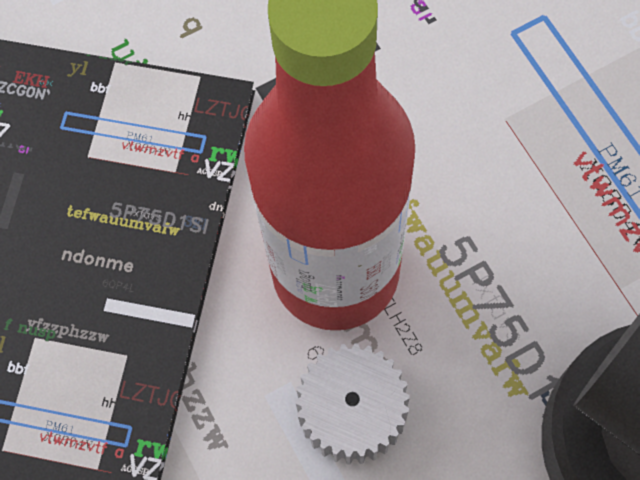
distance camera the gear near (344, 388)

around 475 millimetres

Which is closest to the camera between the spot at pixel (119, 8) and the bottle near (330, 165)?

the bottle near (330, 165)

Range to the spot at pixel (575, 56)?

around 551 millimetres

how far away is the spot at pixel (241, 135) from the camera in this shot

around 541 millimetres

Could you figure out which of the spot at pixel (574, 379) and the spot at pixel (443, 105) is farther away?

the spot at pixel (443, 105)

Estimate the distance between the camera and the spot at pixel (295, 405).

around 498 millimetres

